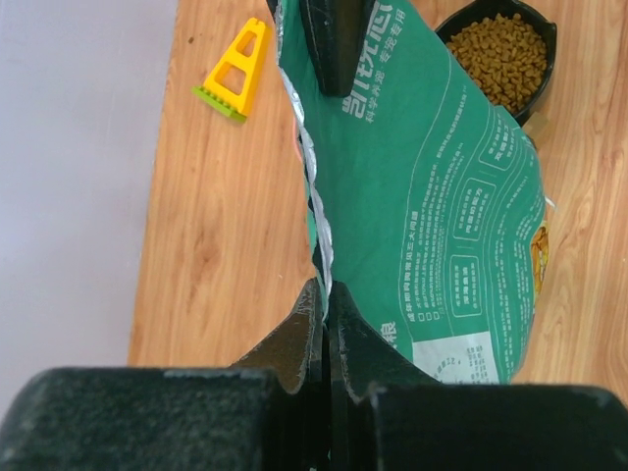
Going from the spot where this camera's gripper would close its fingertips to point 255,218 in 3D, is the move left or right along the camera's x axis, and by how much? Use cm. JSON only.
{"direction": "left", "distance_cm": 8.5}

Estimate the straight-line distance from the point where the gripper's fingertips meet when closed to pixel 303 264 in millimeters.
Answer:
397

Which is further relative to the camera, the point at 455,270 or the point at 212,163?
the point at 212,163

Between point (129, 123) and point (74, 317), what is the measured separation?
0.308 m

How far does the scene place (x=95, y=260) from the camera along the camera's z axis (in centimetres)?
66.0

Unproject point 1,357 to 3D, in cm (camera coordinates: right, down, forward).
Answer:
(-41.5, 16.2, 57.2)

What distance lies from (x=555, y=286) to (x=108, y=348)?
0.655 m

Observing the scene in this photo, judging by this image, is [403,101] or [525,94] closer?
[403,101]

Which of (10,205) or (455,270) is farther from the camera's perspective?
(10,205)

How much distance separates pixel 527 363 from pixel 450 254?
27.2cm

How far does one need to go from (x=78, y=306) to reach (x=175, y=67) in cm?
40.9

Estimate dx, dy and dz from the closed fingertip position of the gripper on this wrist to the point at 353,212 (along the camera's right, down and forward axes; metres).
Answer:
(0.010, -0.027, 0.005)

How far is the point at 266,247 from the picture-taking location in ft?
1.901

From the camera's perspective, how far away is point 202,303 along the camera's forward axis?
638 millimetres

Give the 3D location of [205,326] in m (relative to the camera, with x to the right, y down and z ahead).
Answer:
(-0.160, 0.134, 0.631)

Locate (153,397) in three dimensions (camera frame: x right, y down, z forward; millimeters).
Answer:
(-12, 13, 33)

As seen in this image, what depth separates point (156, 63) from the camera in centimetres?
69.8

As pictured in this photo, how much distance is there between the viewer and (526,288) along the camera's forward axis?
24.6cm

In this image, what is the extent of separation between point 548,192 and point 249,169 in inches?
14.99

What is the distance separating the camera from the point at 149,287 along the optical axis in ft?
2.312

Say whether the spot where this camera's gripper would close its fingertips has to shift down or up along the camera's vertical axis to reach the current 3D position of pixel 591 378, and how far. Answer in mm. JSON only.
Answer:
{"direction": "down", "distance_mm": 111}

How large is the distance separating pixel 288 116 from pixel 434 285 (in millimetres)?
436

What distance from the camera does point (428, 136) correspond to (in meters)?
0.172

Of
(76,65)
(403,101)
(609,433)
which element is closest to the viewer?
(609,433)

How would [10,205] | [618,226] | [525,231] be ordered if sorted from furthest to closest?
1. [10,205]
2. [618,226]
3. [525,231]

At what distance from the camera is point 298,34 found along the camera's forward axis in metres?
0.117

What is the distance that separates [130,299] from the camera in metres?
0.718
